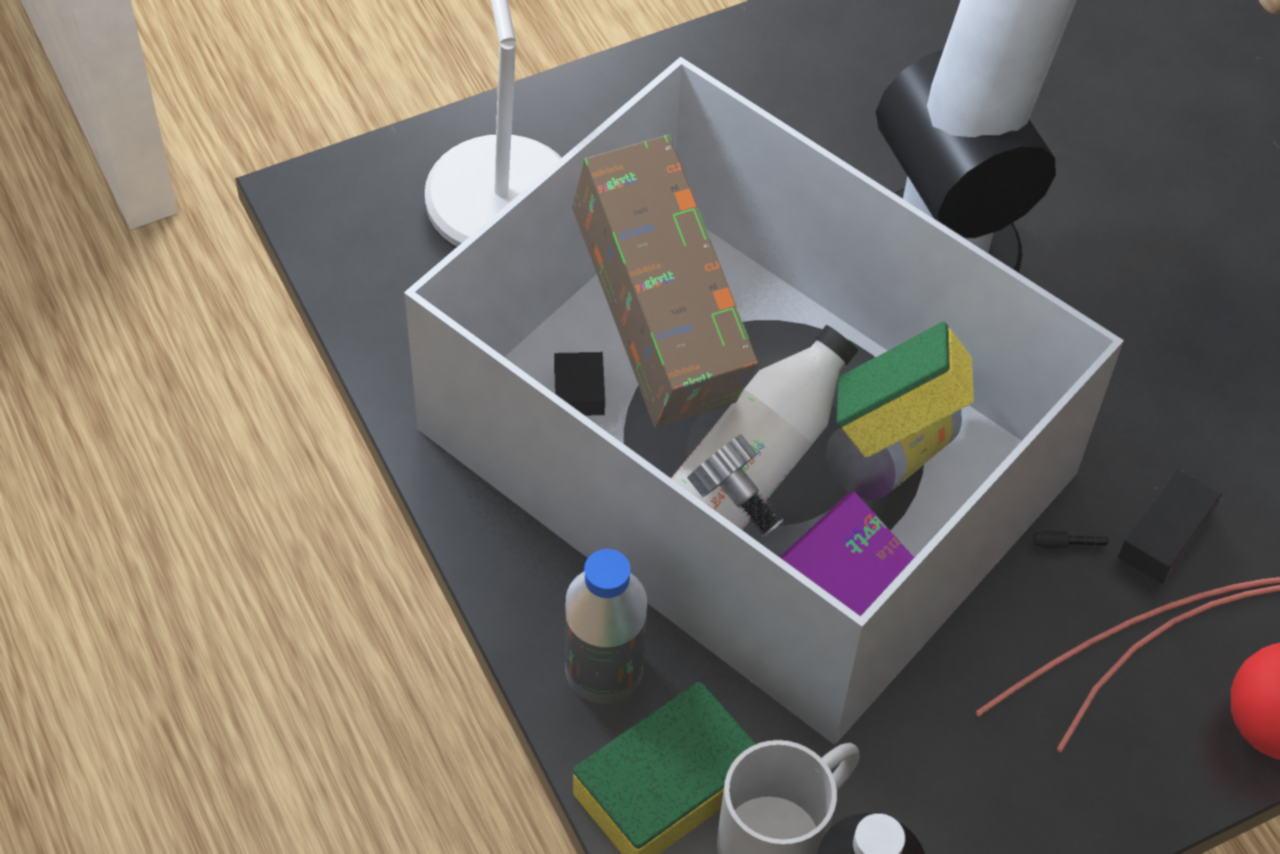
Input: Please tell me the depth of the sponge at [905, 389] as seen from the camera. I need it in meters. No need to be exact.
Output: approximately 1.5 meters
Input: How far from the camera would you say the mug at [781, 798] is? I need it in meters. No need to be exact.
Output: approximately 1.5 meters
Input: Let me know the depth of the box at [662, 281]. I need it in meters. No need to be exact.
Output: approximately 1.5 meters
Input: Distance to pixel [776, 24] exceeds distance to pixel [1148, 585] by how much? I need it in meters. No need to be exact.
Output: approximately 0.3 meters
Input: What is the distance between the camera and pixel [1081, 776]? I need it in meters. No need to be exact.
Output: approximately 1.5 meters
Input: Next, the distance between pixel [1110, 411] and the box at [662, 281]. I need it in meters. No need to be exact.
Output: approximately 0.4 meters
Input: Camera distance of pixel [1110, 411]? I need it in meters. No need to be exact.
Output: approximately 1.7 meters
